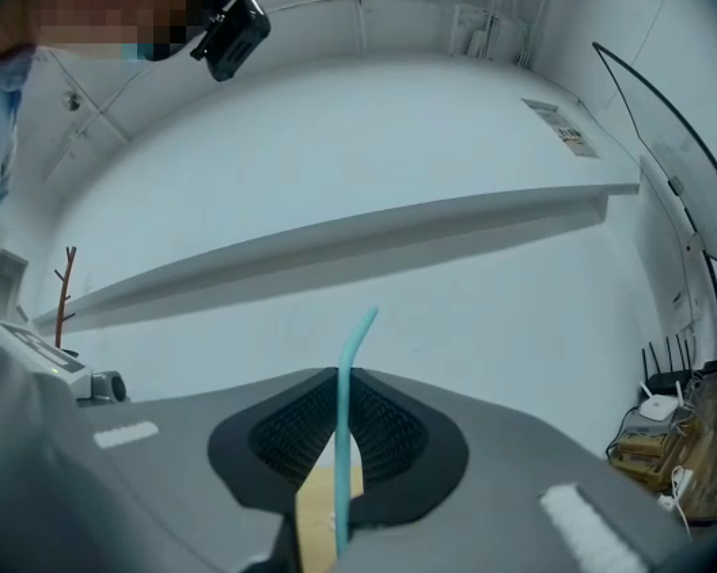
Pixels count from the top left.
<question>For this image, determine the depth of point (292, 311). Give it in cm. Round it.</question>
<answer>roughly 70 cm</answer>
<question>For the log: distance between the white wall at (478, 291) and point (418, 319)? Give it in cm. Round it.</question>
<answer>roughly 25 cm</answer>
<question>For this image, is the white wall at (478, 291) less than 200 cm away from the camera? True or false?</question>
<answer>true</answer>
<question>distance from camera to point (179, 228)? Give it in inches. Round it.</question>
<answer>roughly 25 in</answer>
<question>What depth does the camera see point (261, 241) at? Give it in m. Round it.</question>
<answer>roughly 0.62 m</answer>
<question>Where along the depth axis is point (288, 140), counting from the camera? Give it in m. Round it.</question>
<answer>roughly 0.75 m</answer>
